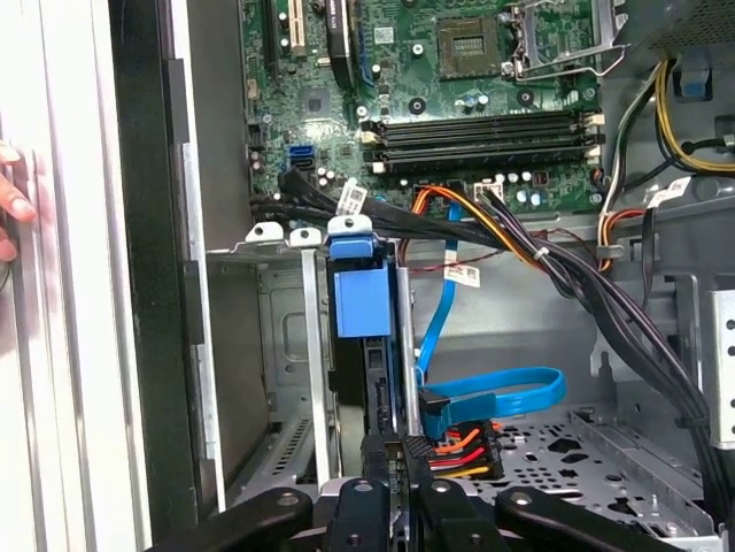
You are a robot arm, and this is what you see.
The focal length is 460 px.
how far behind the disk seen at (362, 301), depth-wise, is point (373, 137) (cm)? Just the number.
=> 12.2
How far does the grey drive cage seen at (288, 381) lie from the point of view of this shot (cm)? Just the number.
=> 33.7
For this image, determine the depth of point (365, 496). Use cm. Just the number.
=> 10.6
How much distance lies between point (184, 193) and the grey drive cage seen at (288, 381), point to point (cm)? Just the number.
=> 19.7
Give the 3D distance separating the disk seen at (362, 301) and point (198, 238). Use cm. Just the number.
=> 6.8
What depth would a depth sensor at the camera report for point (184, 193) (cm)? Just the number.
=> 17.2
